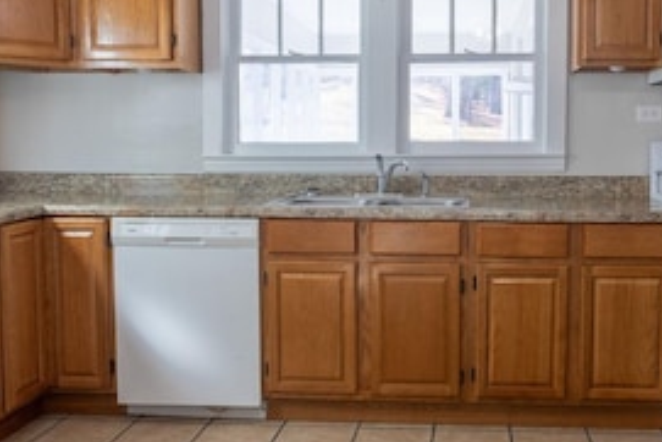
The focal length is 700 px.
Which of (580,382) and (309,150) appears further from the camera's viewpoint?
(309,150)

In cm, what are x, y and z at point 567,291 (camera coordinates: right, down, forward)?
(94, 28, 267)

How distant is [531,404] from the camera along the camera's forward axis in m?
2.78

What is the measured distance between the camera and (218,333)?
2.98 metres

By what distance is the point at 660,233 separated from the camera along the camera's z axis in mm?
2572

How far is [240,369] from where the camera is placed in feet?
9.77

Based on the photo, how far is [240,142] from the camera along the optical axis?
139 inches

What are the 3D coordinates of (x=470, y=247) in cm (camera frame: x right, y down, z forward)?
(56, 10, 274)

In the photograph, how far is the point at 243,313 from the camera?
295cm

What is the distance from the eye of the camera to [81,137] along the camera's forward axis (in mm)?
3612

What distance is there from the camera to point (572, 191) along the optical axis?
314 cm

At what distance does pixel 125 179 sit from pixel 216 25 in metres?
0.86

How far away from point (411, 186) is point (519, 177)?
1.66 feet

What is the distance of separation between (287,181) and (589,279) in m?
1.49

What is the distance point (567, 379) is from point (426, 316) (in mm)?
613

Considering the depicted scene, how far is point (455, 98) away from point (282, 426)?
1.65 m

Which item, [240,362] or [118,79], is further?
[118,79]

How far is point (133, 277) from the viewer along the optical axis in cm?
302

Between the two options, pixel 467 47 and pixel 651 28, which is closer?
pixel 651 28

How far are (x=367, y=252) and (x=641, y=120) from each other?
143 centimetres

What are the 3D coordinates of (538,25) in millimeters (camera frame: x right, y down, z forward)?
(976, -917, 3144)
